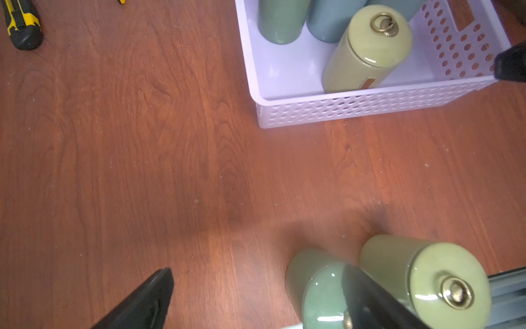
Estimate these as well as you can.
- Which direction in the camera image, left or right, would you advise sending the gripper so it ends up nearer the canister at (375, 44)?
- right
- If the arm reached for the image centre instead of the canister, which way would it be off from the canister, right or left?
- left
